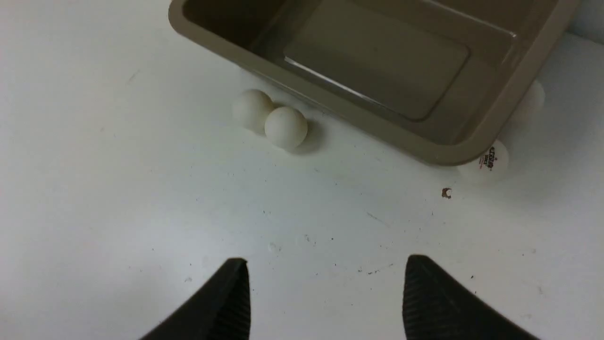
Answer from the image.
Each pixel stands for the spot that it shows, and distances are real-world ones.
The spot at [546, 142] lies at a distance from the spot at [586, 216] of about 7.1 cm.
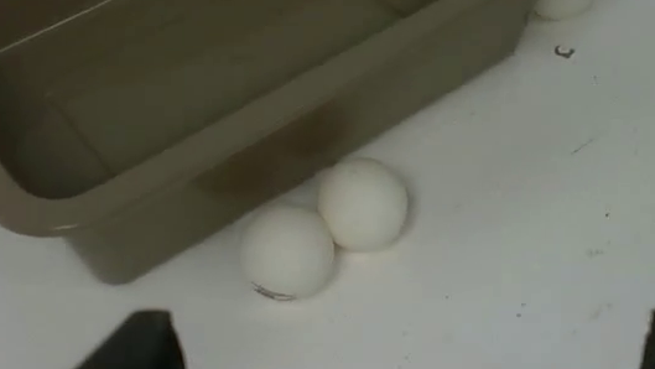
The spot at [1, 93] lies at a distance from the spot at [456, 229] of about 23.8 cm.
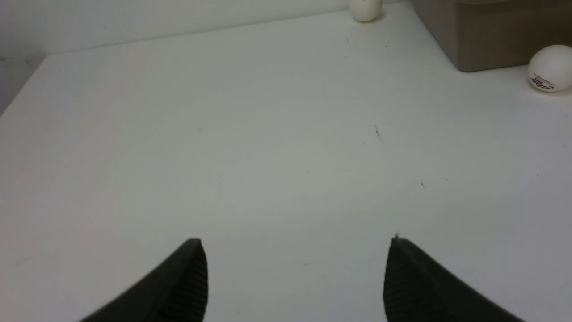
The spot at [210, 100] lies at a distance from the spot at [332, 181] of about 17.6 cm.
